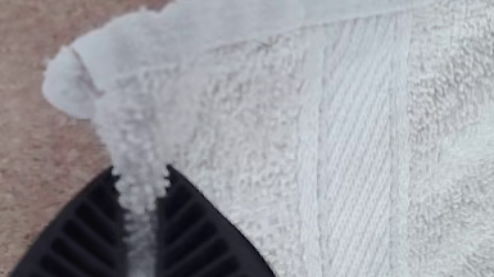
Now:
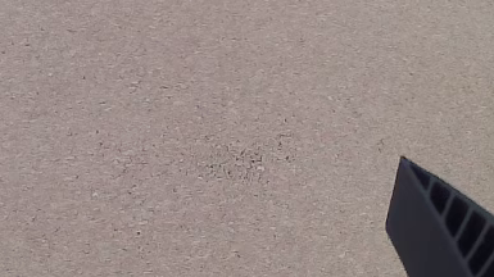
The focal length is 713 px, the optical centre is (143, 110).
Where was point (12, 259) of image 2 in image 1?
out of view
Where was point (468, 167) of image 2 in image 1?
out of view
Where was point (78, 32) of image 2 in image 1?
out of view
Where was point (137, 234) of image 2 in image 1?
out of view
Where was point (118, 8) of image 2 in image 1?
out of view
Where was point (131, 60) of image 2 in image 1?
out of view
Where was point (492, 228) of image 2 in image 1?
on the gripper
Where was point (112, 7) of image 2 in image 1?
out of view
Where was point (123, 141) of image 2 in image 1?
out of view
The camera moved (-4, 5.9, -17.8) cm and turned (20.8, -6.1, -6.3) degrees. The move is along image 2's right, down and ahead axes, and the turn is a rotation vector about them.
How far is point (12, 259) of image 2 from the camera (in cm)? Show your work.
Match in image 1: out of view, so can't triangulate
Depth ~ 28.3 cm
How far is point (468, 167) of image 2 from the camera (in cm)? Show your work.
Match in image 1: out of view, so can't triangulate
Depth ~ 29.4 cm
